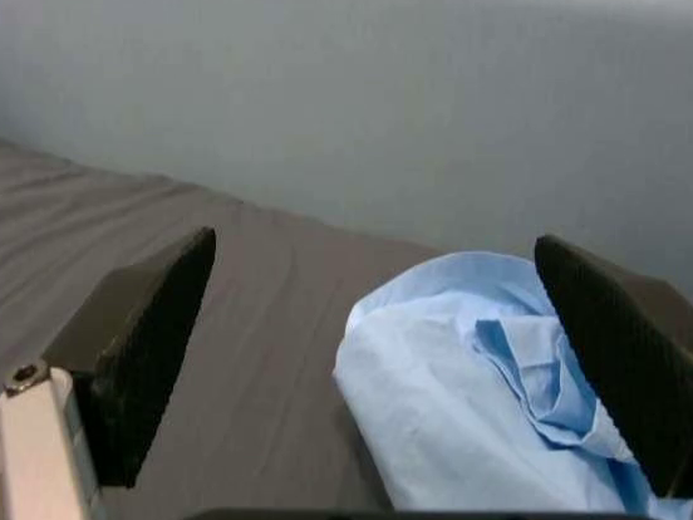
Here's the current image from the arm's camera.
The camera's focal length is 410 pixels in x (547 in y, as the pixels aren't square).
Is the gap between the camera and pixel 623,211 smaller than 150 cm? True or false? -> true
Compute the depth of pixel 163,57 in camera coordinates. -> 76.6 cm, roughly.
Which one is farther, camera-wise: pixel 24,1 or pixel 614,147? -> Pixel 24,1 is the more distant one.
